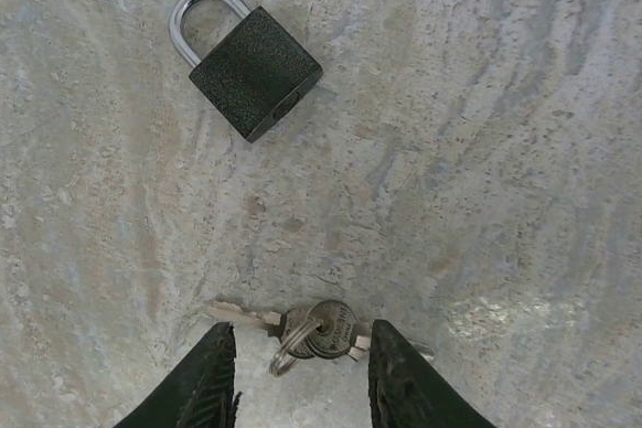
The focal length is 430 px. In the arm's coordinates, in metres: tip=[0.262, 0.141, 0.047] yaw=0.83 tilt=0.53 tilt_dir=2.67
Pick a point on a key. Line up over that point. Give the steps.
Key: at (311, 329)
Where the gripper would land: (322, 306)
Offset right in the image ≈ -0.004 m
Offset up in the image ≈ -0.008 m
Image right, in the arm's axes = (cos(yaw), sin(yaw)) = (cos(0.83), sin(0.83)) = (0.675, 0.738)
Image up, in the arm's axes = (-sin(yaw), cos(yaw)) = (-0.738, 0.675)
Move = offset right × image right + offset up × image up = -0.004 × (0.675, 0.738) + (-0.008) × (-0.738, 0.675) = (0.003, -0.008) m
Target = tip + move = (0.262, 0.141) + (0.003, -0.008) = (0.265, 0.133) m
Distance to move = √(0.003² + (-0.008)²) = 0.009 m
Lined up already (within 0.02 m)? 0.009 < 0.02, so yes
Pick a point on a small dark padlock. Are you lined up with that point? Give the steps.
Small dark padlock: at (250, 72)
Where the gripper would land: (322, 306)
Offset right in the image ≈ -0.020 m
Offset up in the image ≈ 0.071 m
Image right, in the arm's axes = (cos(yaw), sin(yaw)) = (cos(0.83), sin(0.83)) = (0.675, 0.738)
Image up, in the arm's axes = (-sin(yaw), cos(yaw)) = (-0.738, 0.675)
Move = offset right × image right + offset up × image up = -0.020 × (0.675, 0.738) + 0.071 × (-0.738, 0.675) = (-0.066, 0.033) m
Target = tip + move = (0.262, 0.141) + (-0.066, 0.033) = (0.196, 0.174) m
Distance to move = √((-0.066)² + 0.033²) = 0.074 m
Lined up (within 0.02 m)? 0.074 ≥ 0.02, so no
